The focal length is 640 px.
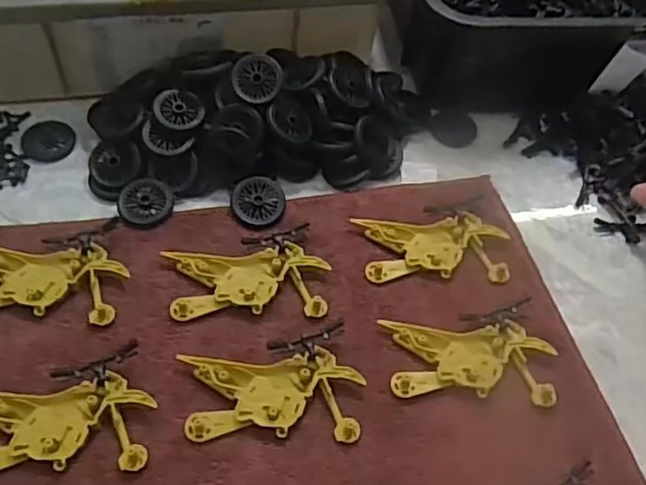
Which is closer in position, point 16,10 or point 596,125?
point 16,10

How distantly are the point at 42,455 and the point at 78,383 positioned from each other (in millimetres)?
41

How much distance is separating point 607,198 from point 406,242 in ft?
0.577

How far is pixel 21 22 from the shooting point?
0.442 metres

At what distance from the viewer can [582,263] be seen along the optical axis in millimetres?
463

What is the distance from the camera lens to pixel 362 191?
1.589ft

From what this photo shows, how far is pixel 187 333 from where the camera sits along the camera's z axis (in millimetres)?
396

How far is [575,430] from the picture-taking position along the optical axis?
14.69 inches

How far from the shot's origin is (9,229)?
0.428 metres

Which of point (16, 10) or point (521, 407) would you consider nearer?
point (521, 407)

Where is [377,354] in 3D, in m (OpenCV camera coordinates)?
(0.034, 0.070, 0.399)

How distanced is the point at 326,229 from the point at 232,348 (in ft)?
0.361

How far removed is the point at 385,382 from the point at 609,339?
0.521 ft

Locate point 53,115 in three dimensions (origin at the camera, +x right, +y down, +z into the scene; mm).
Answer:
(-212, -100, 501)

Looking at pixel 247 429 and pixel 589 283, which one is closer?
pixel 247 429

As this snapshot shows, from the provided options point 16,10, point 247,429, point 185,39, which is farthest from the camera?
point 185,39

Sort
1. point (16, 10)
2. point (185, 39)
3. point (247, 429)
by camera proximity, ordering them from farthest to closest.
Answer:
point (185, 39)
point (16, 10)
point (247, 429)

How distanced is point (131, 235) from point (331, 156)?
15.7 cm

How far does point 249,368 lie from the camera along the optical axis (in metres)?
0.378

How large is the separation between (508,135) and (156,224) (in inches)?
11.65

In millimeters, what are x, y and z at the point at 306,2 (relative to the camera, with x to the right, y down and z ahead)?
(-12, -184, 490)

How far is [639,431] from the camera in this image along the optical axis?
38.7 centimetres

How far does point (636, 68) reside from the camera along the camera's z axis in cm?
49.7
